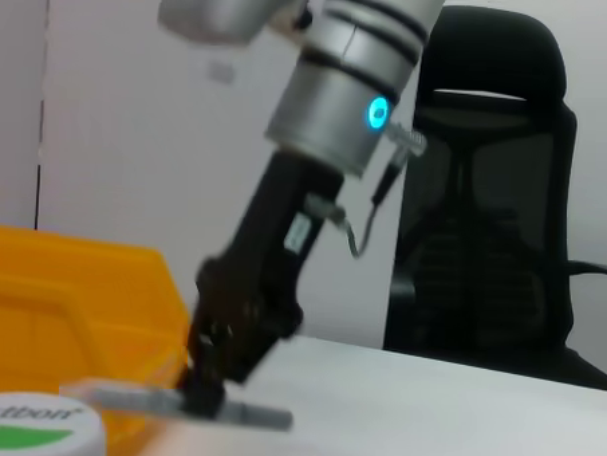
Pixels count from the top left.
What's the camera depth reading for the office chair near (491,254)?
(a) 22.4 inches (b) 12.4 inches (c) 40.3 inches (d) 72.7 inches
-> d
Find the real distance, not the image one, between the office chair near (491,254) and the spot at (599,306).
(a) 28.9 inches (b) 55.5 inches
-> a
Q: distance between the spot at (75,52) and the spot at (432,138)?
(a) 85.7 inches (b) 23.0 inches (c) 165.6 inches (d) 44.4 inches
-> d
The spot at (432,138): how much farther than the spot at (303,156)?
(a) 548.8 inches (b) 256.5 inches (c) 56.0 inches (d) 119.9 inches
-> c
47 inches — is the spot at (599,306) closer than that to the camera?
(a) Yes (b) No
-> b
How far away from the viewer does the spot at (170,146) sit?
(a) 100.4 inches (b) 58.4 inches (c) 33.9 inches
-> c
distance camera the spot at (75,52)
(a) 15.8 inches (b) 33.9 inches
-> b
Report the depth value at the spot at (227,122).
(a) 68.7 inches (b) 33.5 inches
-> b
